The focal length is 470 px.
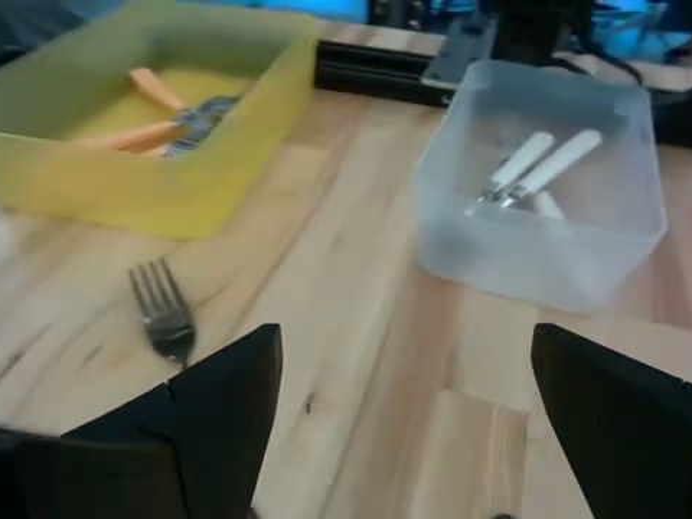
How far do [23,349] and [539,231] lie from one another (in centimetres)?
27.5

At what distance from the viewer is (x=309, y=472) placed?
0.664 ft

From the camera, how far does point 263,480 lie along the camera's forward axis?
0.658ft

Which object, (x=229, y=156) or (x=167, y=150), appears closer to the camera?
(x=229, y=156)

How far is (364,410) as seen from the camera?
0.730 feet

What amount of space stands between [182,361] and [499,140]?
0.946 feet

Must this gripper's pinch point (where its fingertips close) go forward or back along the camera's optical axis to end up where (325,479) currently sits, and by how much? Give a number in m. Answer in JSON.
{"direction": "forward", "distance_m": 0.091}

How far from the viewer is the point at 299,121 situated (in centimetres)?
42.1

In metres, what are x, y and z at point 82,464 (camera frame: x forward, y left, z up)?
(0.044, 0.024, -0.019)

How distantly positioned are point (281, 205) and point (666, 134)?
1.088 ft

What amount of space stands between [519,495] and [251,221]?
22.8 centimetres

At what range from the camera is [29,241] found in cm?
31.1

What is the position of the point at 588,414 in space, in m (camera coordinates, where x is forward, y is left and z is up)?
(0.082, -0.044, -0.028)

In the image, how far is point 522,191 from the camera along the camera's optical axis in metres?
0.318

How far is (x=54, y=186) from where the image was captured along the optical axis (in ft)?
0.993

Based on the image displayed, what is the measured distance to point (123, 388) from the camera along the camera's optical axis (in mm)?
233

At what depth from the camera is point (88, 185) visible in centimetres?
29.3

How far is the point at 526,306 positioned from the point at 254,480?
0.705 ft

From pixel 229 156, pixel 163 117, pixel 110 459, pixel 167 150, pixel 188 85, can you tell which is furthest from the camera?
pixel 188 85

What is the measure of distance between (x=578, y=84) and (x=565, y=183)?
3.03 inches

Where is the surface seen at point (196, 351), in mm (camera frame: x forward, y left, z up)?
(248, 78, -48)

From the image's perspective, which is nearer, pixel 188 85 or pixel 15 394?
pixel 15 394

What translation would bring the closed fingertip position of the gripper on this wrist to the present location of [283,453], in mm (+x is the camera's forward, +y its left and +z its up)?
(100, 43, -66)

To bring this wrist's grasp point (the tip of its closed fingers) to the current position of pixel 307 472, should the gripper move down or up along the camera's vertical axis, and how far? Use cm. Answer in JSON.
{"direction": "down", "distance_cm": 7.2}

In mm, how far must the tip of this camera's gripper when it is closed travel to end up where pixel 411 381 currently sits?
132

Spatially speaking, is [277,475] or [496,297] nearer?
[277,475]

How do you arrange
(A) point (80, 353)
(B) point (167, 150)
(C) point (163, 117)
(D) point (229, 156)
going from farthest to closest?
(C) point (163, 117) → (B) point (167, 150) → (D) point (229, 156) → (A) point (80, 353)
